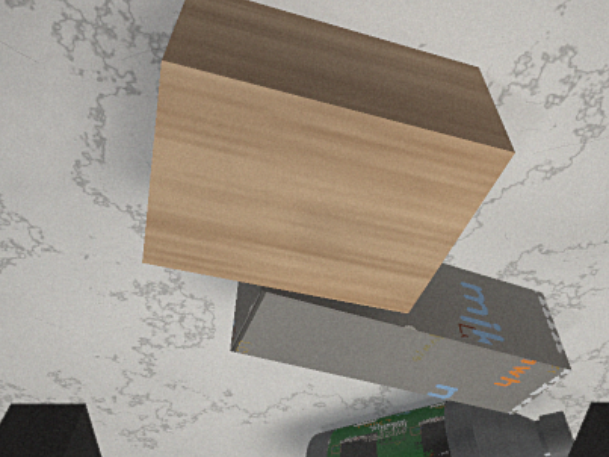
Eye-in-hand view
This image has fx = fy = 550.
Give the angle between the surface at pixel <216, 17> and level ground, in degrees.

roughly 90 deg

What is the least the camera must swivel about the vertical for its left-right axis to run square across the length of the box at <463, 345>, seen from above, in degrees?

roughly 69 deg

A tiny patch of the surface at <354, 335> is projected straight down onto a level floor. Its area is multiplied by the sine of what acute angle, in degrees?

roughly 90 deg

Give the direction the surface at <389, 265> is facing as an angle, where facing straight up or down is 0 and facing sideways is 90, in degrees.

roughly 0 deg

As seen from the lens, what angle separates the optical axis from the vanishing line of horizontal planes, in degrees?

roughly 47 deg

